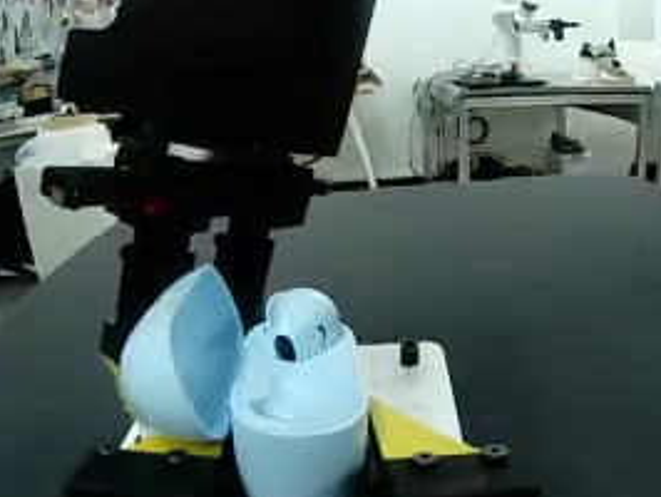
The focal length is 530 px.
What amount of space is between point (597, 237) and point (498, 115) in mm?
2673

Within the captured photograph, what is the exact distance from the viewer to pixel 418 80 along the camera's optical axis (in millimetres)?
2855

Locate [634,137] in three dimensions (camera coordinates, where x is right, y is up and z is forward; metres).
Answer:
(1.554, 0.530, 2.305)

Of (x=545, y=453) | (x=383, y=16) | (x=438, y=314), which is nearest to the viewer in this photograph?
(x=545, y=453)

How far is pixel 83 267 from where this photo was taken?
47.7cm

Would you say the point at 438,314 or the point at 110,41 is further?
the point at 438,314

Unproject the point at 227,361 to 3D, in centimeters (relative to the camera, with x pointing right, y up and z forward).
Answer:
(-2.0, -2.3, 10.3)

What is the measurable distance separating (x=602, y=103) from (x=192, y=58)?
2.41 m

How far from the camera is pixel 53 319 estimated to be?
0.38 metres

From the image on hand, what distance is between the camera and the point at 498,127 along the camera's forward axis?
2.92m

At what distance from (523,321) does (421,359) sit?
8.7 centimetres

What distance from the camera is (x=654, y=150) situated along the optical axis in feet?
8.33

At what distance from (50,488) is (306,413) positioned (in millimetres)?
194

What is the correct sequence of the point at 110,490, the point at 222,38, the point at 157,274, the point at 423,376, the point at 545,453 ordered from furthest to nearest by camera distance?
the point at 423,376 > the point at 545,453 > the point at 157,274 > the point at 222,38 > the point at 110,490

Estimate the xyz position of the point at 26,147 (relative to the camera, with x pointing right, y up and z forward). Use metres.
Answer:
(-1.329, 0.420, 1.987)

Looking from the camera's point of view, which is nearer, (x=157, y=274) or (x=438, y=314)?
(x=157, y=274)

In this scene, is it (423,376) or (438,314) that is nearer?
(423,376)

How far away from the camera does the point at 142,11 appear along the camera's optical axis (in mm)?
142

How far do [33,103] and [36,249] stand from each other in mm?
1340

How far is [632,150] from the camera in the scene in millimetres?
2350

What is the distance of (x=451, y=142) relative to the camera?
243.2 centimetres

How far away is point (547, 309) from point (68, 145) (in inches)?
84.84

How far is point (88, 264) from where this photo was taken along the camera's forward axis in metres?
0.48
